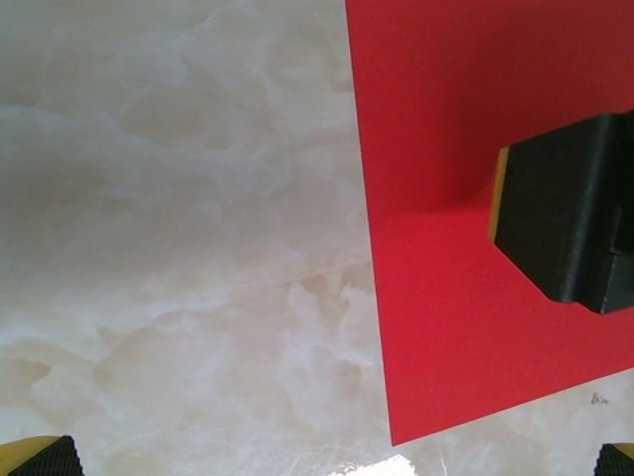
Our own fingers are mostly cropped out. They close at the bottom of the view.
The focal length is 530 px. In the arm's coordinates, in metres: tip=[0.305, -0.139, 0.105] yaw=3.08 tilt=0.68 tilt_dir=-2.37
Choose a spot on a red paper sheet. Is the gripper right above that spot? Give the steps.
Red paper sheet: pixel (476, 60)
Going straight down, the gripper lands at: (202, 384)
Gap right in the picture ≈ 0.117 m
Gap up in the picture ≈ 0.133 m
Picture right, in the arm's axes = (cos(yaw), sin(yaw)) = (cos(3.08), sin(3.08)) = (-0.998, 0.062)
Picture up, in the arm's axes = (-sin(yaw), cos(yaw)) = (-0.062, -0.998)
Move = gap right * picture right + gap up * picture up = 0.117 * (-0.998, 0.062) + 0.133 * (-0.062, -0.998) = (-0.125, -0.125) m
Target = tip + move = (0.305, -0.139) + (-0.125, -0.125) = (0.180, -0.264) m
Distance to move = sqrt((-0.125)^2 + (-0.125)^2) = 0.177 m
Lined up (within 0.02 m)? 0.177 >= 0.02, so no
